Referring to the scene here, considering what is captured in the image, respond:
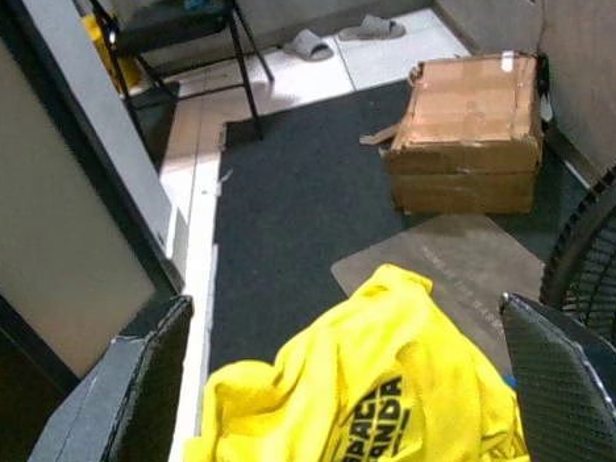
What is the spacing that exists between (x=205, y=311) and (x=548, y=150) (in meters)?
0.939

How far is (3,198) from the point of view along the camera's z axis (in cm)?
86.9

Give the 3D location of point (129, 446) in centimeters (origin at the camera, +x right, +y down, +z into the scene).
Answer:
(-2.5, 3.0, 7.3)

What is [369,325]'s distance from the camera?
396 mm

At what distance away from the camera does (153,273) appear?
1215 mm

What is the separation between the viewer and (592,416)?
77 millimetres

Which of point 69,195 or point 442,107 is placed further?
point 442,107

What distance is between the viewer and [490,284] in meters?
1.111

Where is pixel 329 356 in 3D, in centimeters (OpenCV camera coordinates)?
(1.5, 8.9, 37.9)

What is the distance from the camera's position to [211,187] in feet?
5.288

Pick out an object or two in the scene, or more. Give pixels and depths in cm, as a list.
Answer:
- yellow shirt (367, 460): 36.7 cm

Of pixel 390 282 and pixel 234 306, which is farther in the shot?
pixel 234 306

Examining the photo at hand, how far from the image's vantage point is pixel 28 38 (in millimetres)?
882

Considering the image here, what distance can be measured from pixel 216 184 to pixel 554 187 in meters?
0.911

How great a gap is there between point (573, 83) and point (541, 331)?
4.189ft

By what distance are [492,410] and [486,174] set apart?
0.885 metres

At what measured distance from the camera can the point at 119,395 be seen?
7.4 centimetres

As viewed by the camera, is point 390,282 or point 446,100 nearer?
point 390,282
